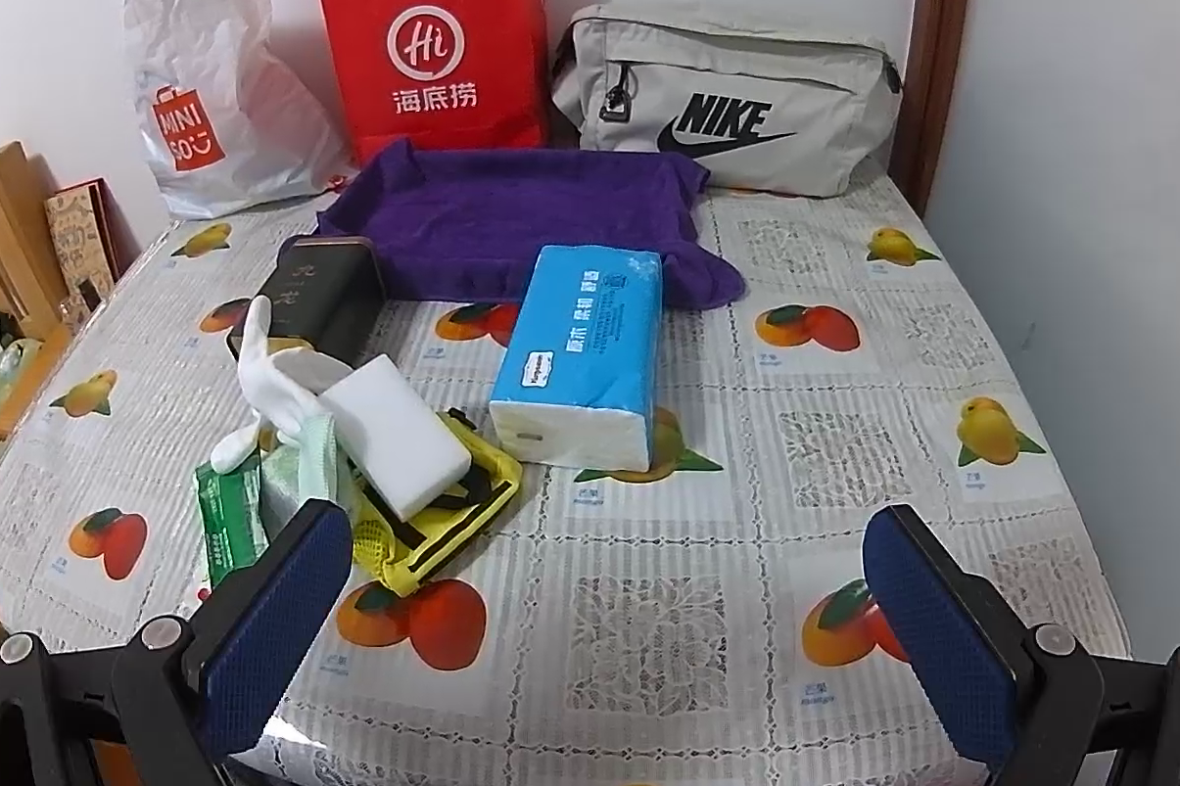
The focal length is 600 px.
In a largest-first ranking, would it be wrong to place the blue tissue pack ahead of the grey Nike bag at <778, 107>? -> yes
If you could just squeeze the blue tissue pack through an opening, would the grey Nike bag at <778, 107> make it through that same opening? -> no
After a quarter turn to the left, which edge would the grey Nike bag at <778, 107> be closer to, the bottom or top? -> top
